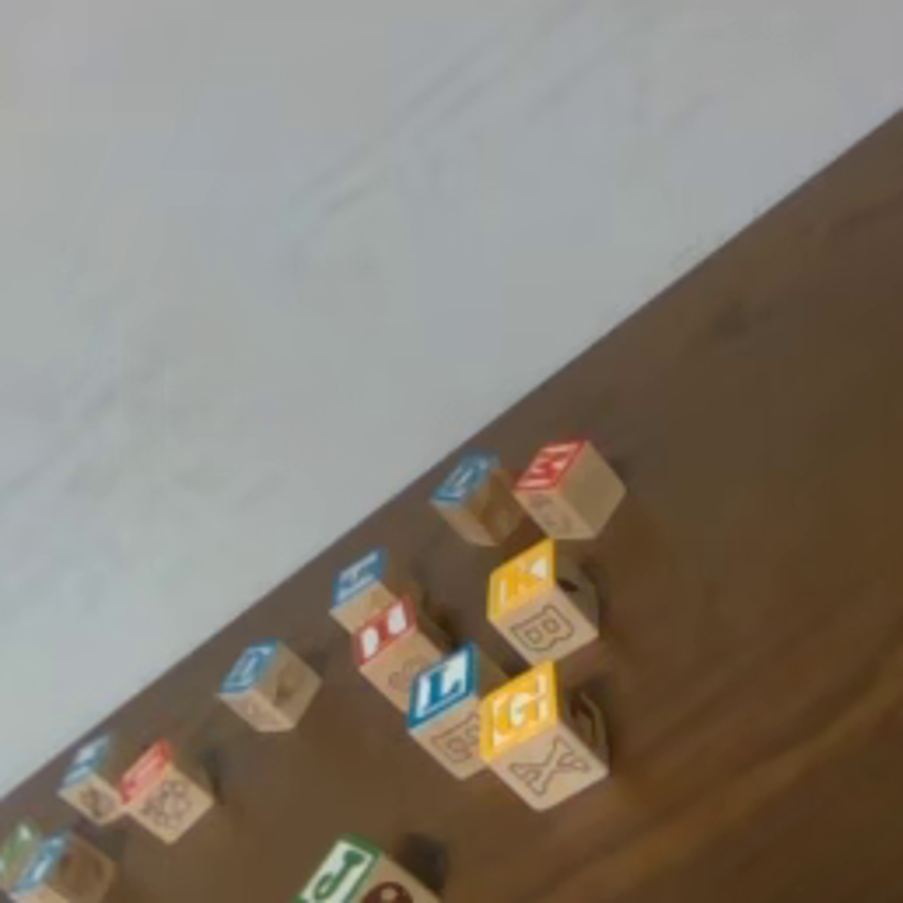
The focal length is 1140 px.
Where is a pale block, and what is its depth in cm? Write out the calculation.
Location: (544, 736)
Opposite edges: (508, 683), (575, 794)
Apparent size = √((575 - 508)² + (794 - 683)²) = 130 px
True size ≈ 4.1 cm
Depth = focal length · true size / apparent size = 1140 · 4.1 / 130 = 36.0 cm
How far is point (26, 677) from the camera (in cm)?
66.9
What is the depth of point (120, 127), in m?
0.533
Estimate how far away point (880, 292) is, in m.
0.466
